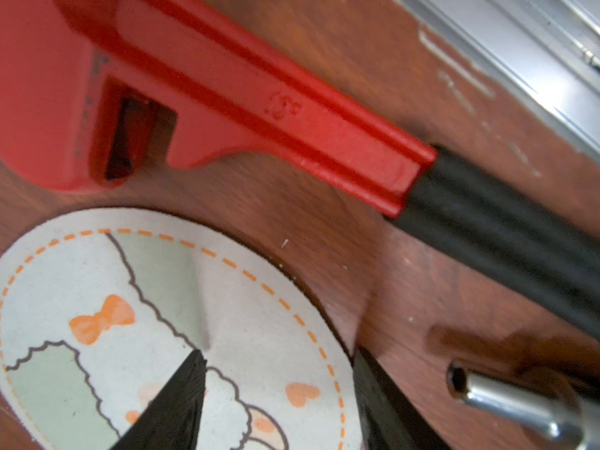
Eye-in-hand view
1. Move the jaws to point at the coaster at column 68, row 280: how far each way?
86 mm to the left and 23 mm up
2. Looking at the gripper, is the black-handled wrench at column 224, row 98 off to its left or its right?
Left
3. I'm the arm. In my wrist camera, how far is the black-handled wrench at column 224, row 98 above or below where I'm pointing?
85 mm up
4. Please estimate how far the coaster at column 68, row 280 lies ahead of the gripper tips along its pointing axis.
Approximately 17 mm
